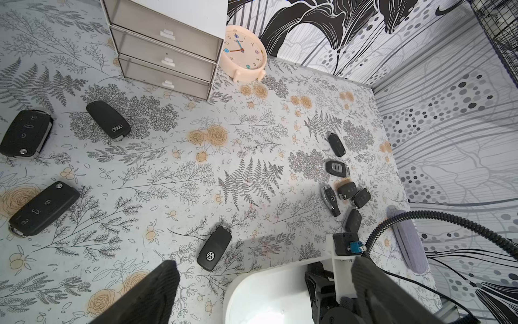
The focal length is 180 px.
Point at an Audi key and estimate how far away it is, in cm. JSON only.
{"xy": [112, 123], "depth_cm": 28.9}
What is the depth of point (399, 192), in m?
0.60
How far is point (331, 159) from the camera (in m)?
0.51
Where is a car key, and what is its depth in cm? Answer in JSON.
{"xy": [213, 250], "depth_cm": 30.2}
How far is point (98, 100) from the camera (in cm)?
30.8
